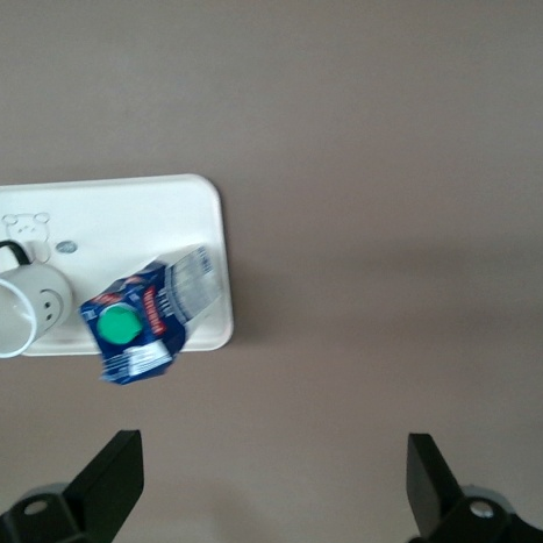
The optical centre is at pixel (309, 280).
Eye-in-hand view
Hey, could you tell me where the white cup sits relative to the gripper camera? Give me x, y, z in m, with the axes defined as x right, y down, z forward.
(-0.376, 0.040, 0.542)

